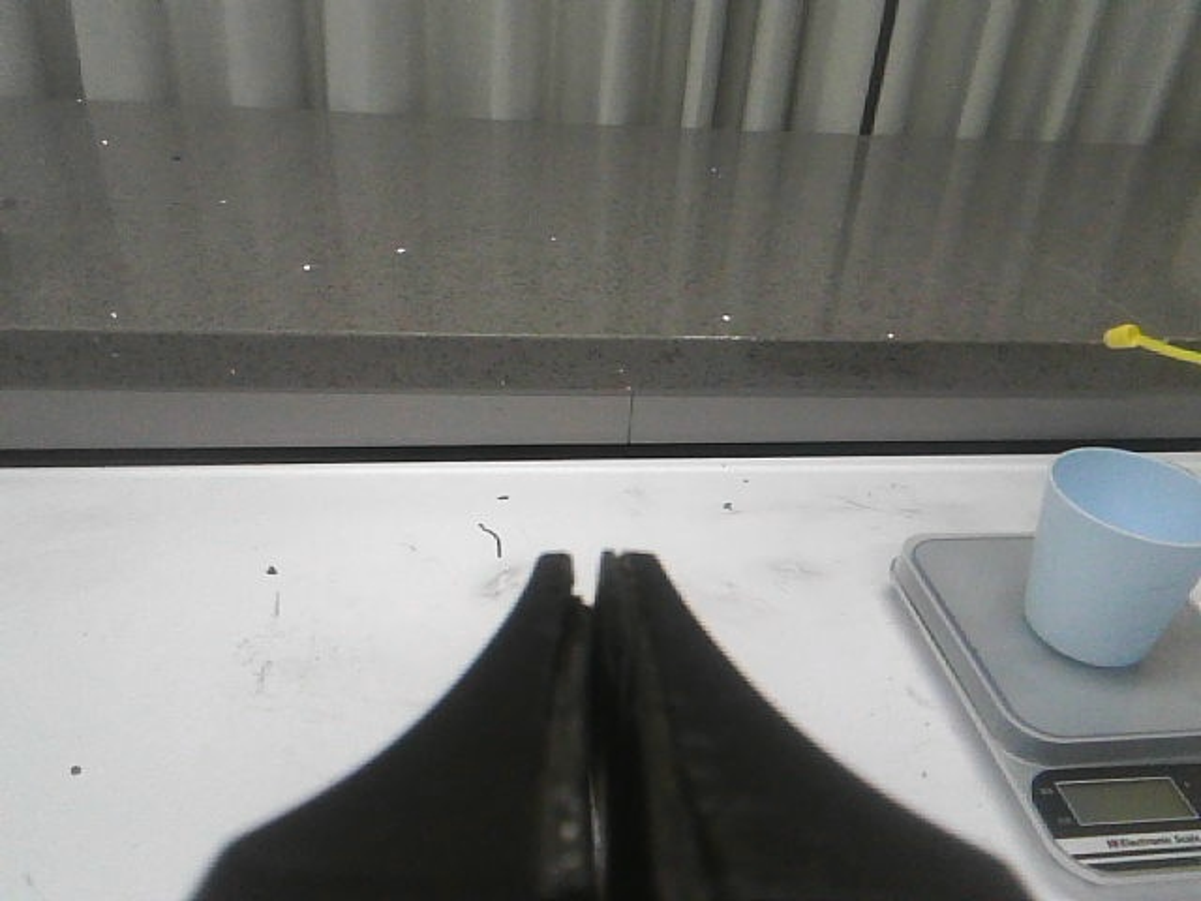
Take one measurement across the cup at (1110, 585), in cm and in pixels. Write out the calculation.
Real span ~ 10.1 cm
Opposite edges: (1095, 665), (1137, 455)
Apparent span = sqrt((1137 - 1095)**2 + (665 - 455)**2) = 214 px
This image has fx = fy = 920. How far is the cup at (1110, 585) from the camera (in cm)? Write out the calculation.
Depth = focal length * real span / apparent span = 920 * 10.1 / 214 = 43.4 cm
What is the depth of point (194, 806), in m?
0.384
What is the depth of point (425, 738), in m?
0.074
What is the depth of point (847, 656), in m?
0.485
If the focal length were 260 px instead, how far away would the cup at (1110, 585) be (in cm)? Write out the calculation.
Depth = focal length * real span / apparent span = 260 * 10.1 / 214 = 12.3 cm
